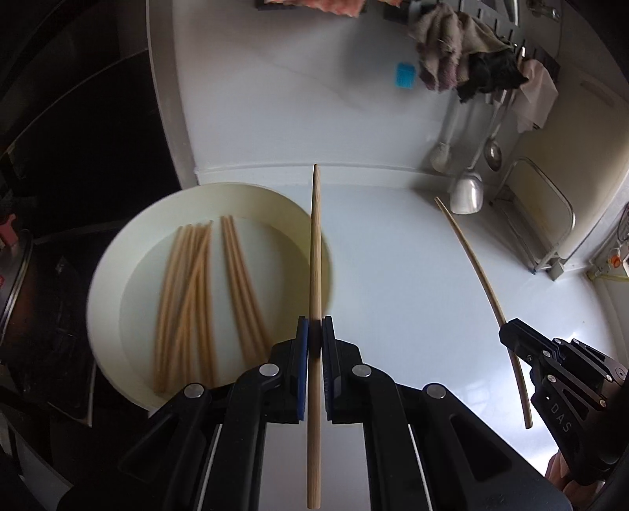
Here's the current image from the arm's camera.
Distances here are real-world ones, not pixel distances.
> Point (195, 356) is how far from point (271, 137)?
Roughly 35.6 cm.
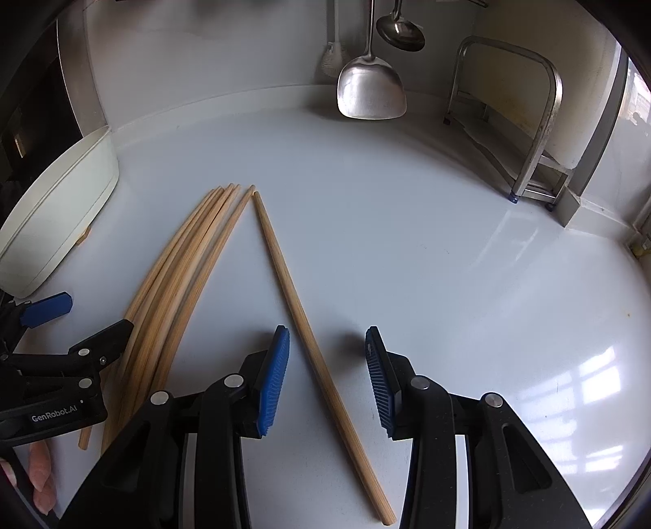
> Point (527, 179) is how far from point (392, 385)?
Roughly 24.9 cm.
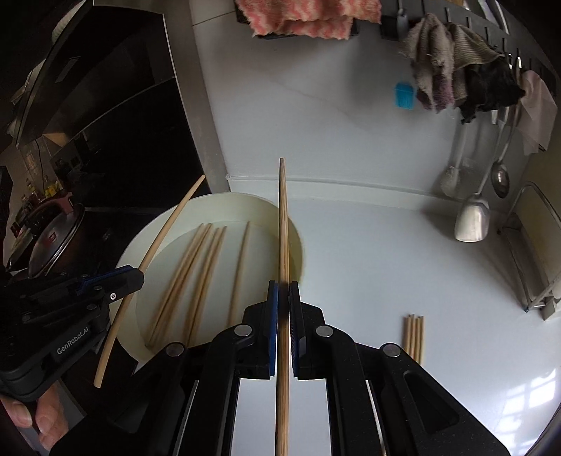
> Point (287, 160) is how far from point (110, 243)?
Roughly 42.0 cm.
